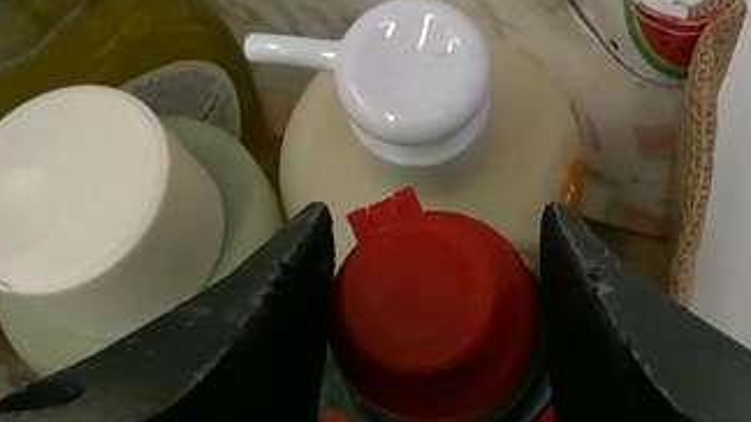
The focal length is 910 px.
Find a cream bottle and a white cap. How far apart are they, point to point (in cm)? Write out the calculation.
Cream bottle: pixel (434, 107), depth ≈ 17.1 cm
White cap: pixel (93, 219), depth ≈ 18.0 cm
Offset across the image ≈ 7.1 cm
Depth offset = 18.0 - 17.1 = 0.9 cm
Distance = √(offset across the image² + depth offset²) = √(7.1² + 0.9²) = 7.2 cm
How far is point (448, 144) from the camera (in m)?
0.183
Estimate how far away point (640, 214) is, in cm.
29.9
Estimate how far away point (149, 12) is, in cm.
23.4
